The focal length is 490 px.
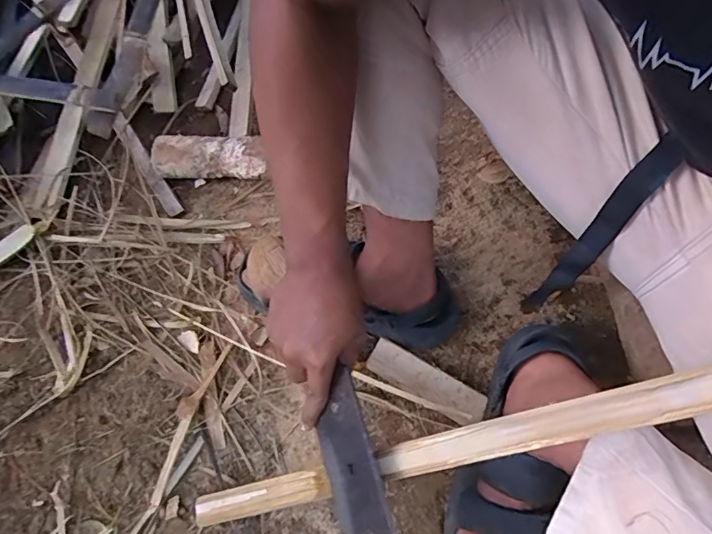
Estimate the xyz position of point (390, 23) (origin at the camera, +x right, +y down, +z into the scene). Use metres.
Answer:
(0.029, -0.202, 0.404)

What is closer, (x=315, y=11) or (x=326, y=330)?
(x=315, y=11)

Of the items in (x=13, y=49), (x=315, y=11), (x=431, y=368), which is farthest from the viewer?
(x=13, y=49)

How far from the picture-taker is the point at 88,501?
56.0cm

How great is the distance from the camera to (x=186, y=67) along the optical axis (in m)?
0.83

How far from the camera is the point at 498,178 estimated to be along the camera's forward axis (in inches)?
26.92

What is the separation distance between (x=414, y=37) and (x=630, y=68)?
17.3cm

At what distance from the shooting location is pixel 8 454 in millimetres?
590

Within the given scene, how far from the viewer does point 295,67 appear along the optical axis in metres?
0.35

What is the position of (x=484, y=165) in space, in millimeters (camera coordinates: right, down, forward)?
(187, -147, 701)

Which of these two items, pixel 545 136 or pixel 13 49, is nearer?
pixel 545 136

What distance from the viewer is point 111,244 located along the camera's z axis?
2.167 feet

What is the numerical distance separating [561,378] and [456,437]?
5.43 inches

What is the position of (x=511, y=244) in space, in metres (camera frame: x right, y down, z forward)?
(0.212, -0.030, 0.653)

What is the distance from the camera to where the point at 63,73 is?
2.759ft

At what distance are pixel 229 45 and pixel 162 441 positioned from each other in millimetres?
623

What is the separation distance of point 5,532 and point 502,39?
2.328 ft

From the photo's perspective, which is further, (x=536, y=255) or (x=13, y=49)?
(x=13, y=49)

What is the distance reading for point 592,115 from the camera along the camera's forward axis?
36.4cm

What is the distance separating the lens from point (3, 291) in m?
0.68

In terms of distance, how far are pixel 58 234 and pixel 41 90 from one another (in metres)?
0.20

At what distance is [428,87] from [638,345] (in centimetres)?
33.9

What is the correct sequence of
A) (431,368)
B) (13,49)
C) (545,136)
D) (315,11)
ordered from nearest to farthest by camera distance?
(315,11) → (545,136) → (431,368) → (13,49)
